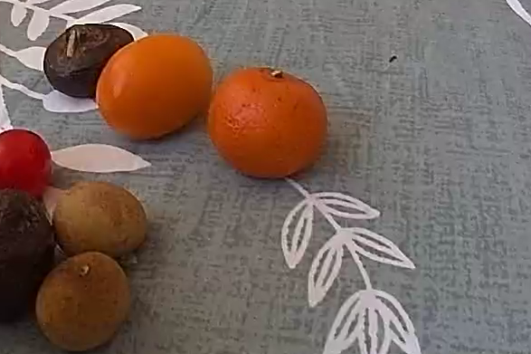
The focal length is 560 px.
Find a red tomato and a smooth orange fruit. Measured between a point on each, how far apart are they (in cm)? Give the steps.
Red tomato: at (14, 157), depth ≈ 18.5 cm
Smooth orange fruit: at (155, 83), depth ≈ 19.1 cm
Difference across the image ≈ 5.5 cm
Depth difference = 19.1 - 18.5 = 0.6 cm
Straight-line distance = √(difference across the image² + depth difference²) = √(5.5² + 0.6²) = 5.5 cm
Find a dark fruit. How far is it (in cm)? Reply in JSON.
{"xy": [4, 267], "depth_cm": 15.0}
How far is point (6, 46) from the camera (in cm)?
27.5
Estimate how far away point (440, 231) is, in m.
0.164
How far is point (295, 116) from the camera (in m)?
0.169
